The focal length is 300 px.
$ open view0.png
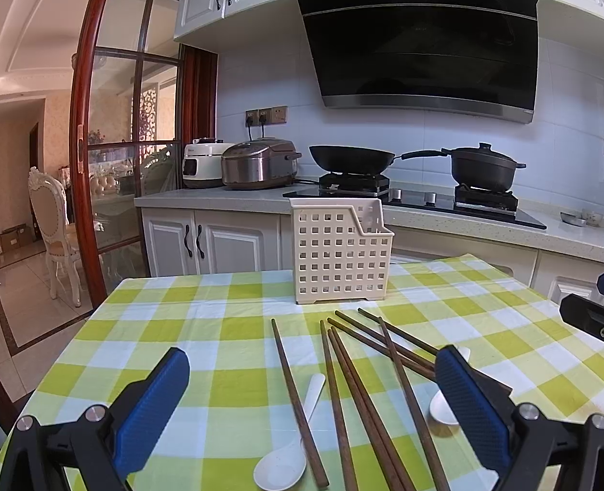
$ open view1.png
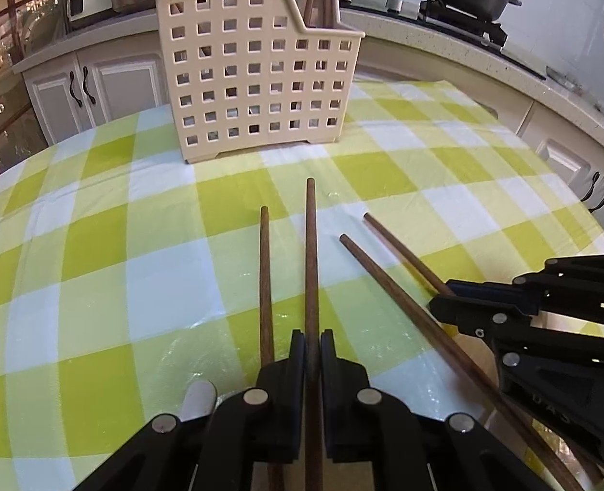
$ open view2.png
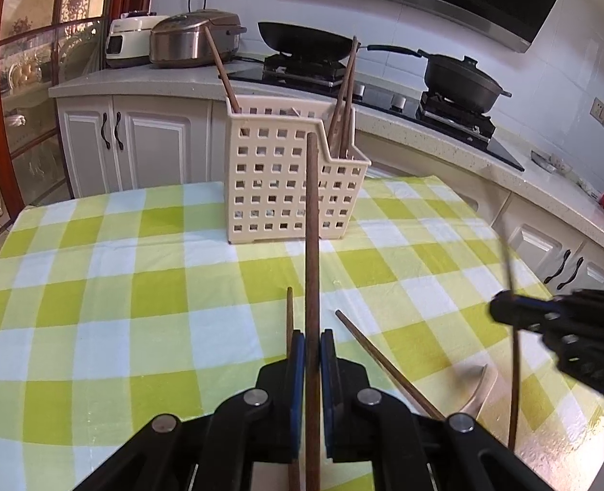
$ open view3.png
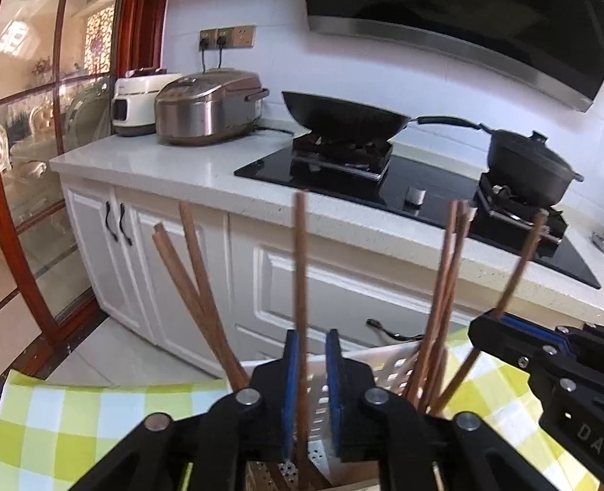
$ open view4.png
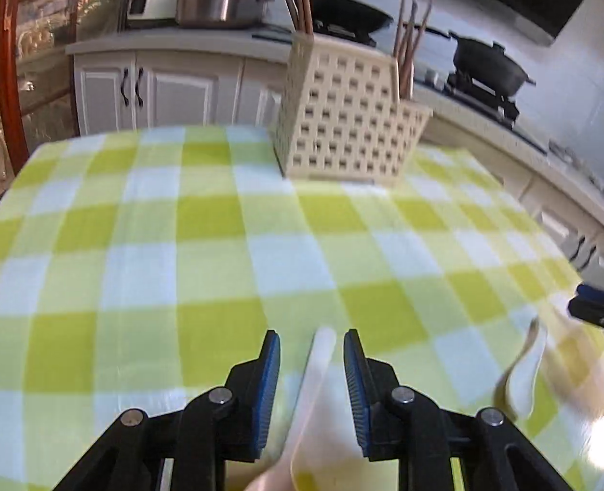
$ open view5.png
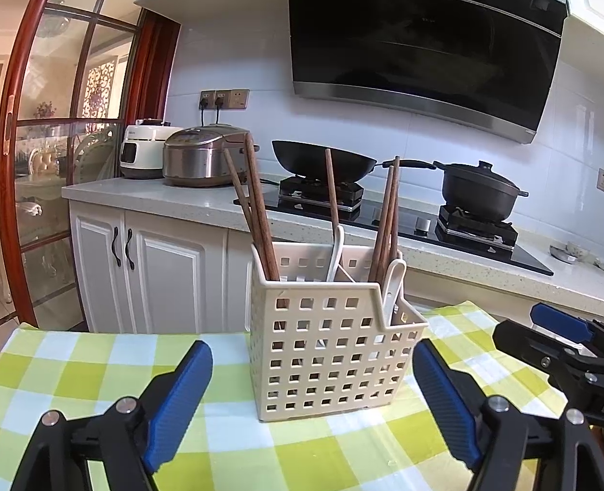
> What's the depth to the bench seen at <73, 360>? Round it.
Approximately 10 in
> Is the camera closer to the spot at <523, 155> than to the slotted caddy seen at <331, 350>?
No
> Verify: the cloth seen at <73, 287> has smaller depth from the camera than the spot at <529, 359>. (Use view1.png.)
No
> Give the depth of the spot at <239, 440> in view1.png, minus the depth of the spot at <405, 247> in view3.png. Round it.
-14 in
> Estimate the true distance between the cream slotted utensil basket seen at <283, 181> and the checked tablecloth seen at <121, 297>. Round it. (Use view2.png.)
Approximately 8 in
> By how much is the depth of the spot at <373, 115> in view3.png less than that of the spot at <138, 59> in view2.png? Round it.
13 in
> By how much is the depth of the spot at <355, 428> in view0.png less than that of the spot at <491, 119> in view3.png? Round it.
21 in
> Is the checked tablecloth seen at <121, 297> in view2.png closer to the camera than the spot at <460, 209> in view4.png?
Yes
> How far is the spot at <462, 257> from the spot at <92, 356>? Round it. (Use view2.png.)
Approximately 18 in
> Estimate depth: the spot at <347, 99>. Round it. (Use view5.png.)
Approximately 38 in
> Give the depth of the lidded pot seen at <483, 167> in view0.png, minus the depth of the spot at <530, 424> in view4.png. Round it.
24 in
